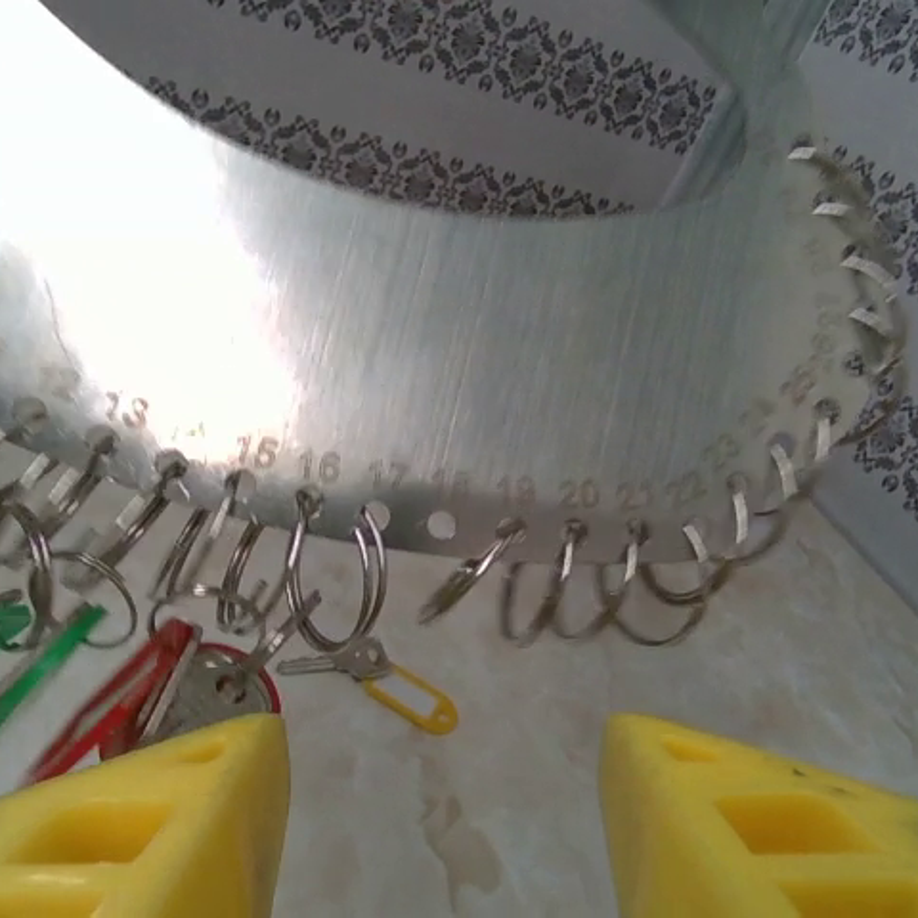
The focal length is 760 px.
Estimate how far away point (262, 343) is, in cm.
10.4
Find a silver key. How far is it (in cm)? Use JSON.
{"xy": [362, 660], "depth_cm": 35.5}
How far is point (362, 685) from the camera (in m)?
0.347
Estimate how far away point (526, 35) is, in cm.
66.6
